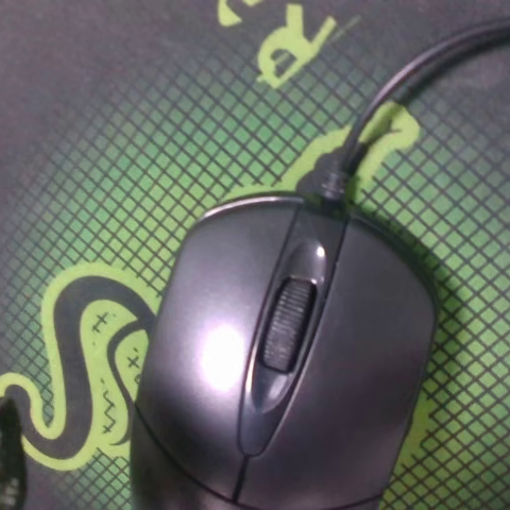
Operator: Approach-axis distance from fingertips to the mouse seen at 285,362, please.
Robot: Around 1.4 centimetres.
